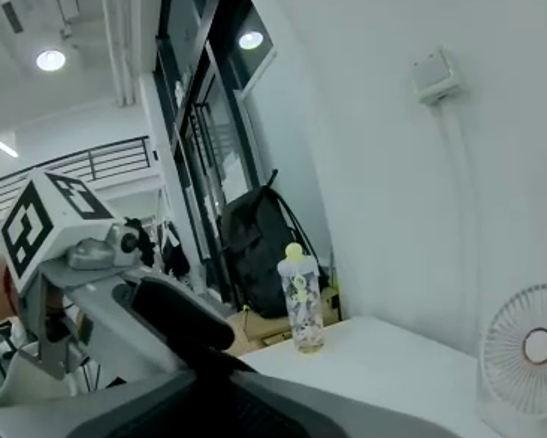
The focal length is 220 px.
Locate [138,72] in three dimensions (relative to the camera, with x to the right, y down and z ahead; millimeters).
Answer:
(-2473, -3071, 3712)

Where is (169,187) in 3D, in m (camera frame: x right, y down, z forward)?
(-1.865, -0.629, 3.872)

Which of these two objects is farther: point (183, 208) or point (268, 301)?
point (183, 208)

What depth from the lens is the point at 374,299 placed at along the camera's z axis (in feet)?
1.947

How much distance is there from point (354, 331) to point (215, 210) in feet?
7.424

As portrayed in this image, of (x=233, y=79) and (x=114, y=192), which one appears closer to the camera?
(x=233, y=79)

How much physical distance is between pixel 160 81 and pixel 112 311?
5.027 m

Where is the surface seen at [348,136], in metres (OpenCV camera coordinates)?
(0.196, -0.211, 0.587)

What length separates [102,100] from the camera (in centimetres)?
396.9

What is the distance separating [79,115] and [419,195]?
592.2 centimetres

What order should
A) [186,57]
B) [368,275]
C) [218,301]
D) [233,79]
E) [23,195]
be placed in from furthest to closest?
[218,301], [186,57], [233,79], [368,275], [23,195]

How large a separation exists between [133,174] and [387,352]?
5.093 metres

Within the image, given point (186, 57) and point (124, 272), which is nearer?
point (124, 272)

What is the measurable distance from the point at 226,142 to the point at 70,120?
438.1 cm

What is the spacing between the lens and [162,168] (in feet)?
12.642

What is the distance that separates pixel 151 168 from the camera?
438.6cm

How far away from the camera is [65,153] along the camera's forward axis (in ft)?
11.490

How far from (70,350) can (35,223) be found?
0.103m

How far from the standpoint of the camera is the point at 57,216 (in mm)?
96

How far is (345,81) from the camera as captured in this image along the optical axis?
550 mm

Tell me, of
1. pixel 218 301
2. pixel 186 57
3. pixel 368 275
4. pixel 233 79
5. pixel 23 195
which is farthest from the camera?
pixel 218 301

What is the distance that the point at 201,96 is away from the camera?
7.354 ft

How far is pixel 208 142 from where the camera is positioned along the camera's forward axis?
7.903ft
